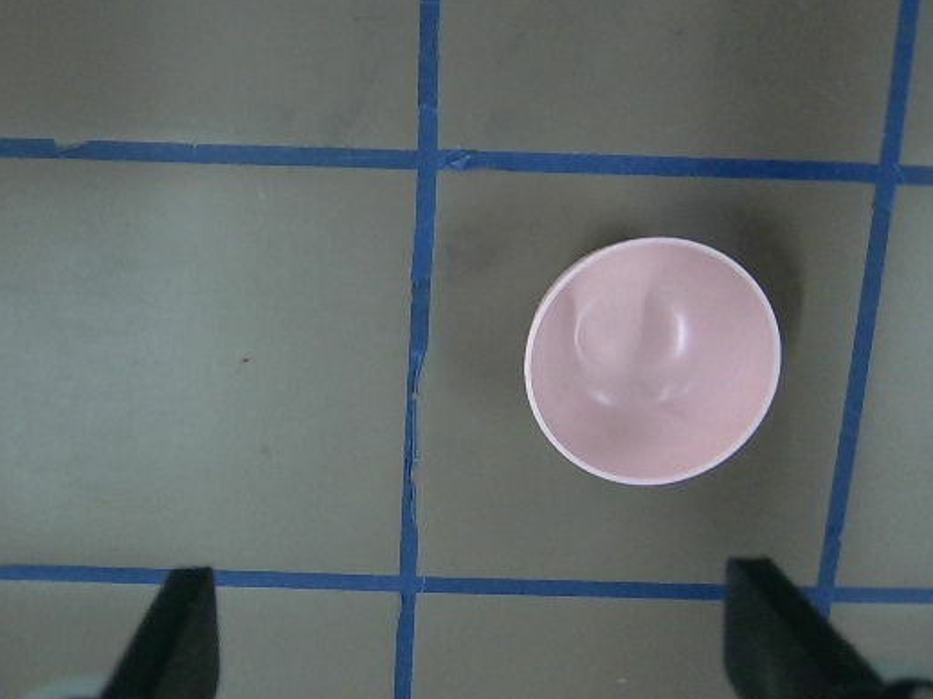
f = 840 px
Does the bowl at pixel [654, 339] measure wider than 30 centimetres across?
A. Yes
B. No
B
